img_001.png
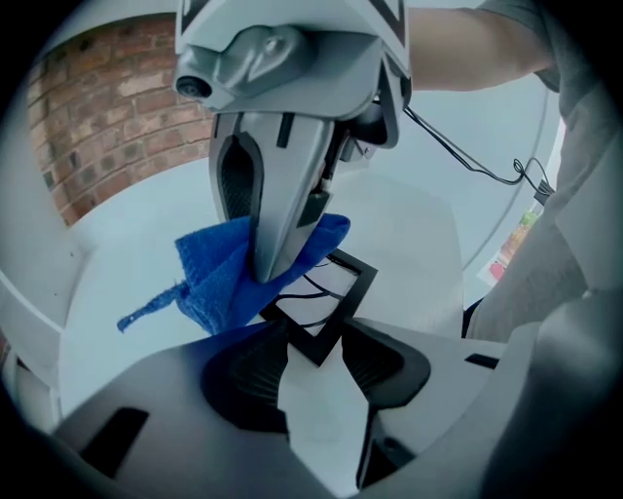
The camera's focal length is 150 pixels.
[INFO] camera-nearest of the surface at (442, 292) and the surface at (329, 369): surface at (329, 369)
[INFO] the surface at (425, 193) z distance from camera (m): 0.422
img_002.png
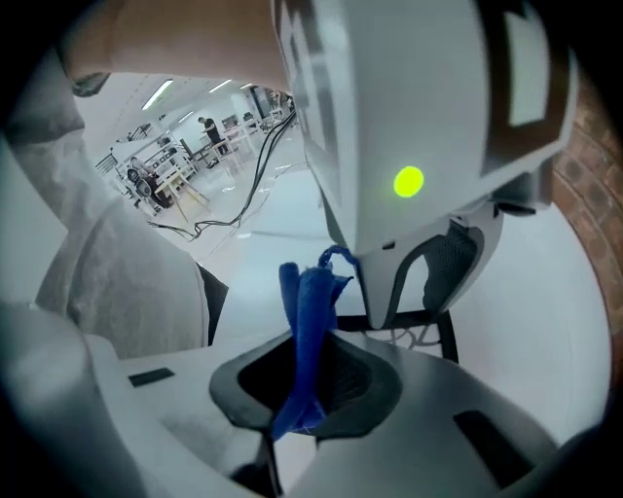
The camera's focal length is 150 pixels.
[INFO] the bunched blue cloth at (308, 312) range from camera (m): 0.070
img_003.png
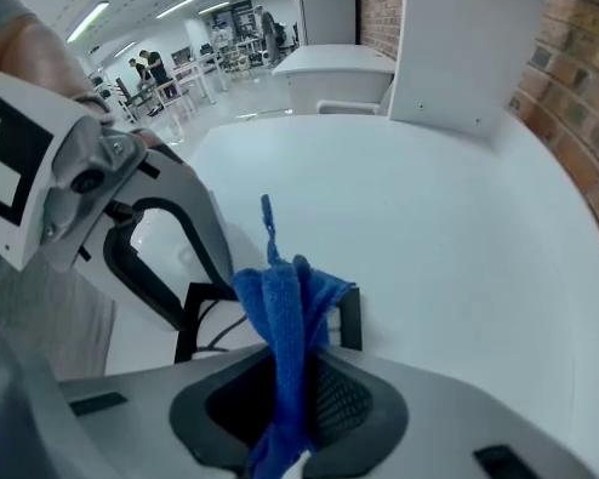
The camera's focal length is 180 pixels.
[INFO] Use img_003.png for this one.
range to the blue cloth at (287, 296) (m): 0.090
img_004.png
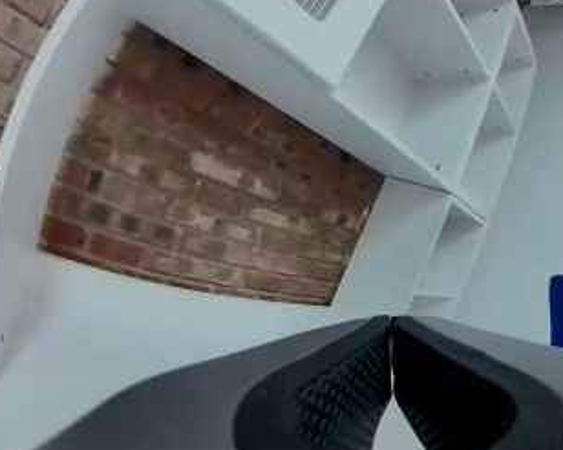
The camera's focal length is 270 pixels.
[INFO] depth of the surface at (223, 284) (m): 0.717
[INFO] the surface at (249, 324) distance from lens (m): 0.678
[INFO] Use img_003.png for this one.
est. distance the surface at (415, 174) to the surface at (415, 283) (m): 0.154
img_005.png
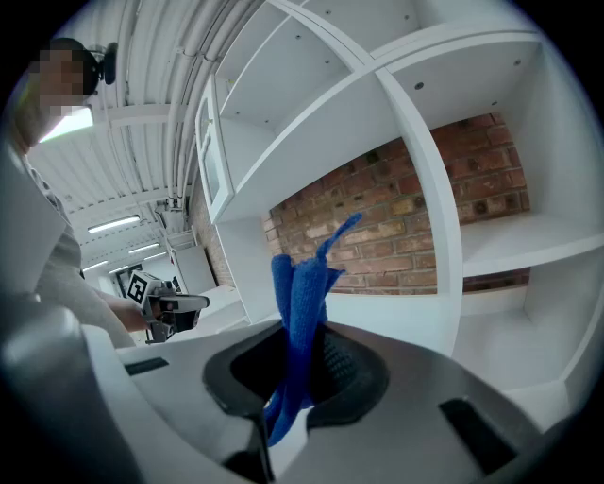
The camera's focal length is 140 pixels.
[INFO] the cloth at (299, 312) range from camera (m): 0.085
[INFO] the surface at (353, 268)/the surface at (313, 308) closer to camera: surface at (313, 308)
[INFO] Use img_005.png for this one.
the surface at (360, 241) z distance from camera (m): 0.479
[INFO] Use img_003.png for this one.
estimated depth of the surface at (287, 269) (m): 0.097
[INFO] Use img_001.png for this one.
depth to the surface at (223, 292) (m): 0.085
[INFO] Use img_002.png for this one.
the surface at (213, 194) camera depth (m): 2.302
